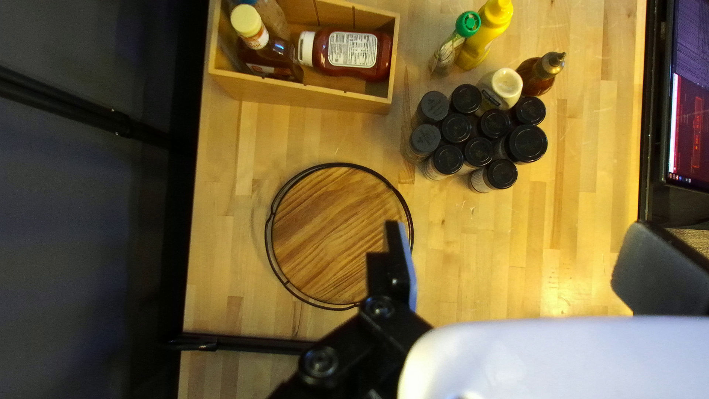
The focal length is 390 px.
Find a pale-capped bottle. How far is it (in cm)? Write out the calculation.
Position in the image: (502, 87)
Edges: (493, 70), (501, 109)
Size in pixels = √((501 - 493)² + (109 - 70)²) = 40 px
True size ≈ 5.7 cm
Distance from the camera = focal length · true size / size in pixels = 390 · 5.7 / 40 = 55.6 cm
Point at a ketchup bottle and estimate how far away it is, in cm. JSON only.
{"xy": [358, 53], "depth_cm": 61.7}
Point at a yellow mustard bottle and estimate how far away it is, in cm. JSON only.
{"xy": [484, 37], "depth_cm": 57.1}
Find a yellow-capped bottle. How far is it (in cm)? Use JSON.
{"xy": [266, 56], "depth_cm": 54.1}
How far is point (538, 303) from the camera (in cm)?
66.5
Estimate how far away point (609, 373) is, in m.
0.069
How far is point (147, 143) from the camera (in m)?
0.790
